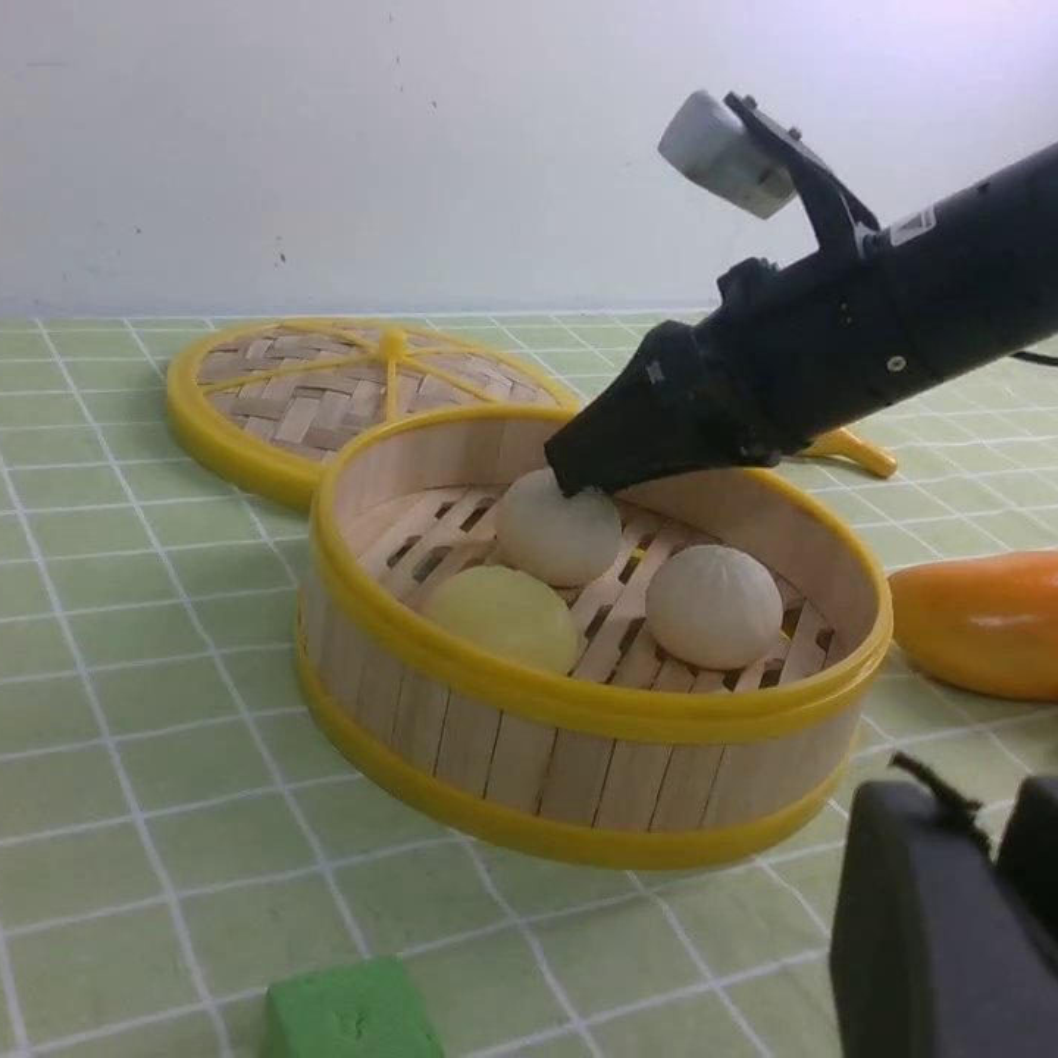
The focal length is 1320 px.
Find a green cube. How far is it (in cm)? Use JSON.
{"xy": [348, 1008], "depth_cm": 32.2}
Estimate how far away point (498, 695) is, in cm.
40.9
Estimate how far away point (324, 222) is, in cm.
81.8
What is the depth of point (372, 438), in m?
0.53
